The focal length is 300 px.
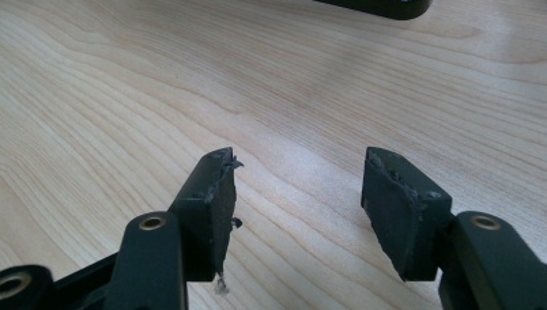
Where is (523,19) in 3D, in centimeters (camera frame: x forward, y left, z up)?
(14.0, -12.0, 6.5)

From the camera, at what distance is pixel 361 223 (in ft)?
0.415

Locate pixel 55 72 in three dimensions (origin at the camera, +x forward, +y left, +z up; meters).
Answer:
(0.225, 0.167, 0.063)

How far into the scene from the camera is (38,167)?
19.3 centimetres

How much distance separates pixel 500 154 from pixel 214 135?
135mm

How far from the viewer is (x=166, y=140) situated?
6.76 inches

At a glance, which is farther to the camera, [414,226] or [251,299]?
[251,299]

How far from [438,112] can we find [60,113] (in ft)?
0.776

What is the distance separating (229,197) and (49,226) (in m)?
0.144

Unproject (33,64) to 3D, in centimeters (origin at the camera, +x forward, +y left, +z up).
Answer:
(23.7, 19.3, 7.3)

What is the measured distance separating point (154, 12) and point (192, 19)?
3.7cm

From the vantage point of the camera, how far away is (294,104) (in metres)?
0.157

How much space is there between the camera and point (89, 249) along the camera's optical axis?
0.522 ft

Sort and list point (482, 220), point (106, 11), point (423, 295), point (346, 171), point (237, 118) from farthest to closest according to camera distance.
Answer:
point (106, 11) → point (237, 118) → point (346, 171) → point (423, 295) → point (482, 220)

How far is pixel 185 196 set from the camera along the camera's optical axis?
0.073m

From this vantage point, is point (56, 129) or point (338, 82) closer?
point (338, 82)

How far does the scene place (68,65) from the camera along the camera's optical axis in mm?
224

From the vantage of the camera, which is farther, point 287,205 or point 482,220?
point 287,205

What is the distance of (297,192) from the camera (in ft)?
0.457

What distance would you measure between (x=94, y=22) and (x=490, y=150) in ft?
0.919

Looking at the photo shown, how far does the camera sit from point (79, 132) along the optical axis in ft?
0.637

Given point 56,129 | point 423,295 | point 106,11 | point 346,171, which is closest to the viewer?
point 423,295

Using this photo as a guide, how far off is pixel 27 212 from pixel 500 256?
0.232 metres
